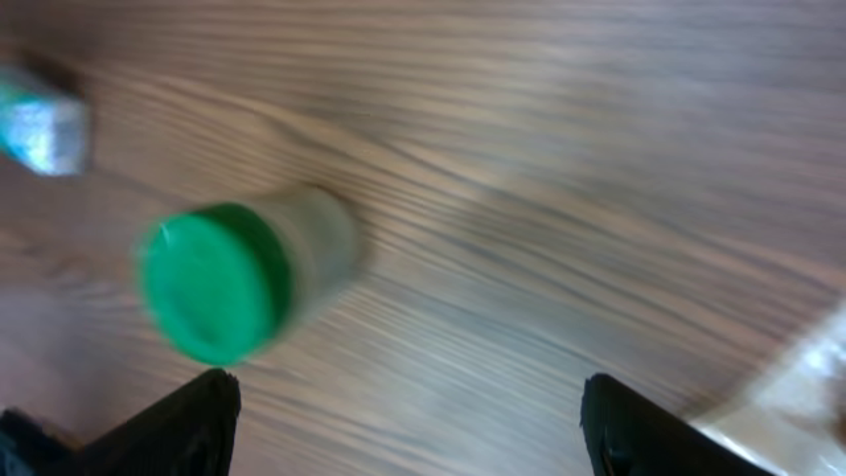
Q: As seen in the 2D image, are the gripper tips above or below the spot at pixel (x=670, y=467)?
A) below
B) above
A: B
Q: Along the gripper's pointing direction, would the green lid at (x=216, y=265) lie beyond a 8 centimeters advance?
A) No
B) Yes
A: A
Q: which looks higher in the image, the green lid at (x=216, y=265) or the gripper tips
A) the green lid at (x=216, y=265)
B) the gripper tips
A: A
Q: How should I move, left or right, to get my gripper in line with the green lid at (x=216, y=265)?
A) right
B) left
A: B
